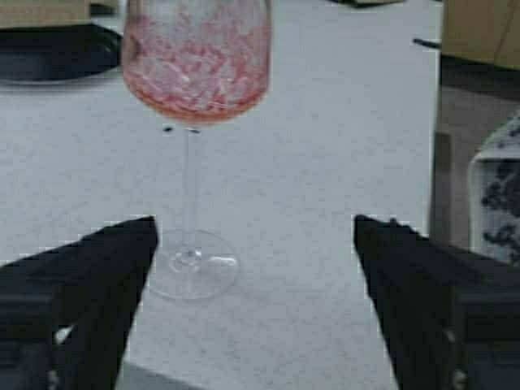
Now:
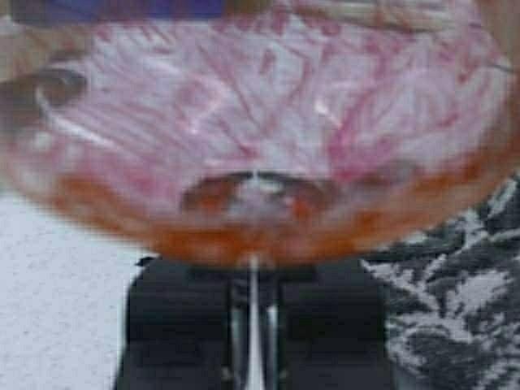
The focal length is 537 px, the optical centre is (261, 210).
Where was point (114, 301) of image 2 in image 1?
[162, 149]
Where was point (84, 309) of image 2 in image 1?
[148, 151]
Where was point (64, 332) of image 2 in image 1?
[140, 159]
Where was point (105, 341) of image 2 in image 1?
[160, 163]
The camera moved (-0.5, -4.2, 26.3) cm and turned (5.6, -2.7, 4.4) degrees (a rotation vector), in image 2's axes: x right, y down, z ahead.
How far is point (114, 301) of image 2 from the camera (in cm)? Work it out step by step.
In image 1: (162, 149)
Lens distortion: small
Corrected for the turn = (162, 149) rotated by (-5.6, 2.7, -4.4) degrees = (186, 209)
Parallax in y = 209 - 301 = -92 px
Pixels from centre = 209 - 210 = -1 px
Depth = (focal length · move down - pixels from centre · move ahead) / parallax = (537 · (-4.2) - (-1) · 26.3) / (-92) = (-2255.4 - (-26.3)) / (-92) = -2229.1 / (-92) = 24.2 cm
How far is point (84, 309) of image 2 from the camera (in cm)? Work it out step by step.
In image 1: (148, 151)
Lens distortion: small
Corrected for the turn = (148, 151) rotated by (-5.6, 2.7, -4.4) degrees = (173, 212)
Parallax in y = 212 - 309 = -97 px
Pixels from centre = 212 - 210 = 2 px
Depth = (focal length · move down - pixels from centre · move ahead) / parallax = (537 · (-4.2) - 2 · 26.3) / (-97) = (-2255.4 - 52.6) / (-97) = -2308 / (-97) = 23.8 cm
